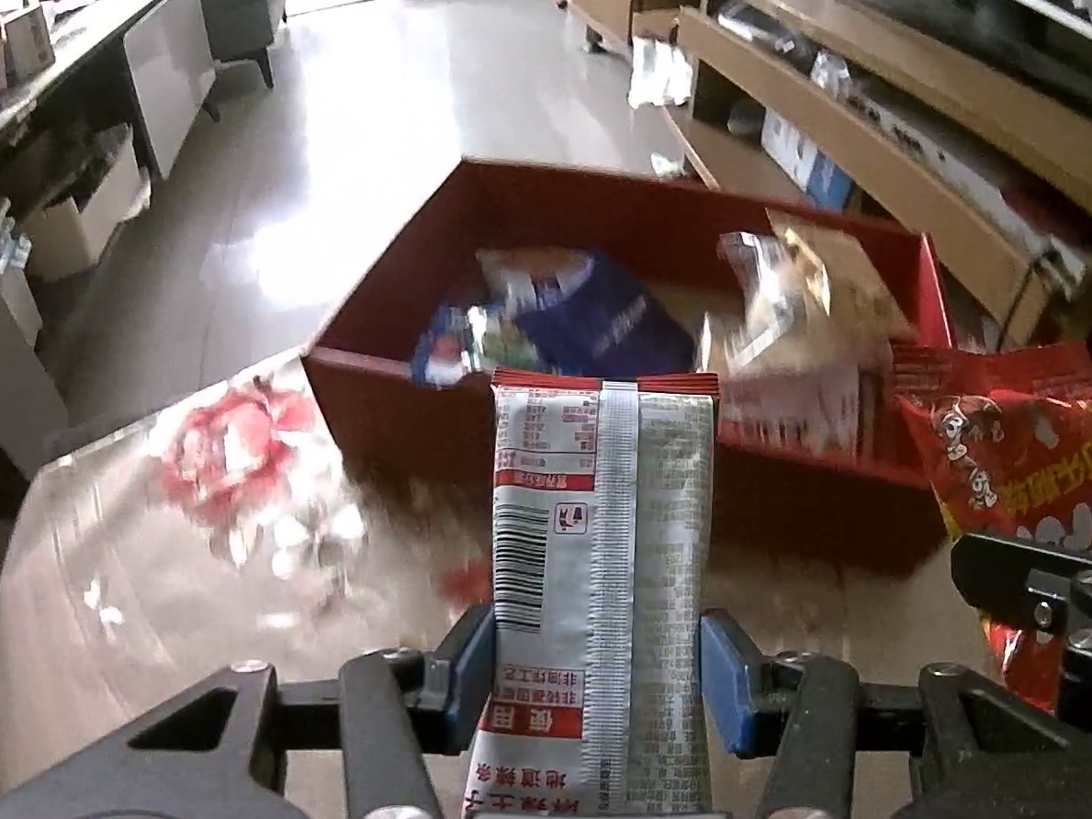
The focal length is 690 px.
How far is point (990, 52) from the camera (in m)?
0.48
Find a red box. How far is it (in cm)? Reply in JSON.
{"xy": [833, 507], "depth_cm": 24.7}
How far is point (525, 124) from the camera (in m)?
1.16
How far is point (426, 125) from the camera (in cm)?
115.6
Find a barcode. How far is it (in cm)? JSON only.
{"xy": [517, 523], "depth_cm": 14.6}
